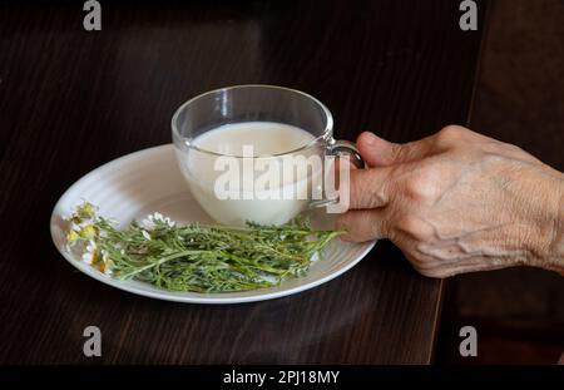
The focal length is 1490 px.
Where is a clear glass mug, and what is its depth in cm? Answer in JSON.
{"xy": [262, 113], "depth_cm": 93.4}
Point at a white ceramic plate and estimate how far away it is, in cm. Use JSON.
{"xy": [177, 202], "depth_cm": 93.4}
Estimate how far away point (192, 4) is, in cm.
113.0
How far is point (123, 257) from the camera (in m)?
0.840
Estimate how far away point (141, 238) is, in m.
0.852
